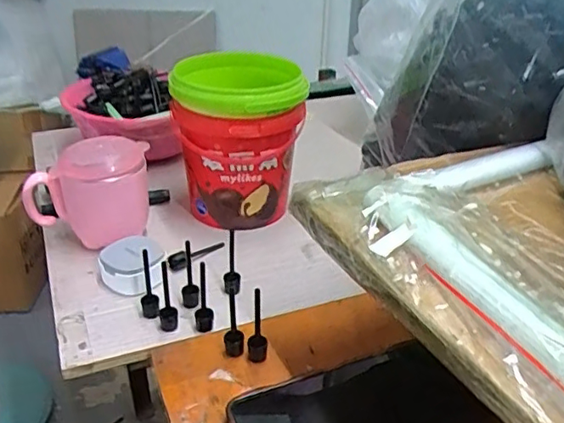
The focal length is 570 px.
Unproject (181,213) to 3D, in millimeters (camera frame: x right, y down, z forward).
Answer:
(-109, 2, 623)

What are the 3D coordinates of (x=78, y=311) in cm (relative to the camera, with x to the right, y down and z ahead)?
(-17.1, 8.4, 48.1)

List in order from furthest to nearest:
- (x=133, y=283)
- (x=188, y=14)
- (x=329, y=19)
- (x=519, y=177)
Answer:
1. (x=329, y=19)
2. (x=188, y=14)
3. (x=133, y=283)
4. (x=519, y=177)

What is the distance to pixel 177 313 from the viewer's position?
1.545ft

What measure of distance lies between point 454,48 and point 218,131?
0.218m

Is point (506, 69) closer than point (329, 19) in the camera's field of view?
Yes

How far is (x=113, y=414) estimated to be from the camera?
125.9 centimetres

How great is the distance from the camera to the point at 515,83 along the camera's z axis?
44.8 centimetres

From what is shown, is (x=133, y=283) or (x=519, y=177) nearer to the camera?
(x=519, y=177)

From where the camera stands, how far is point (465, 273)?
0.287m

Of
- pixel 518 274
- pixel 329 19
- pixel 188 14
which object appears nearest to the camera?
pixel 518 274

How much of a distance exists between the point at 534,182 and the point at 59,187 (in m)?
0.405

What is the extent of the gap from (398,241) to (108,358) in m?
0.249

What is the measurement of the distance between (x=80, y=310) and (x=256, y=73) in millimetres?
307

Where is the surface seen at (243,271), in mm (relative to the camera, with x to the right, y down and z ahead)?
(-35, 54, 520)

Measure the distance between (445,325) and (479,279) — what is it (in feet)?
0.097

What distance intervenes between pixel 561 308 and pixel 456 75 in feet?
0.762

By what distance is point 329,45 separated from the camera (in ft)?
5.912

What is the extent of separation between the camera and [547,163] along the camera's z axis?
1.346 feet

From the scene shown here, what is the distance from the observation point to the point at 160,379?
0.419m

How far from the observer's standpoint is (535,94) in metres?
0.442

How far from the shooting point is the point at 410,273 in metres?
0.307

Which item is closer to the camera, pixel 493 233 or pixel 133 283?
pixel 493 233
